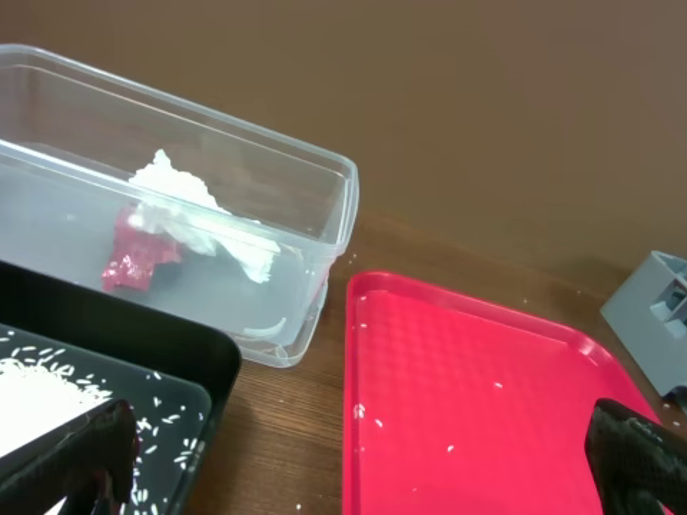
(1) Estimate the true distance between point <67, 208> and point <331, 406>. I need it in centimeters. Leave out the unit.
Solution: 20.9
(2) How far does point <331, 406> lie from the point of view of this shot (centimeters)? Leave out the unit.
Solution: 32.3
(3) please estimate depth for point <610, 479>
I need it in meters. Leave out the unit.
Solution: 0.084
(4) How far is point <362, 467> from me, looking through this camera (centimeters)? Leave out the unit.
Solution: 28.8
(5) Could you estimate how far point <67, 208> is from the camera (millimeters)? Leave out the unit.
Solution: 286
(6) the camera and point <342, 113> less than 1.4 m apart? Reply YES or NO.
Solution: YES
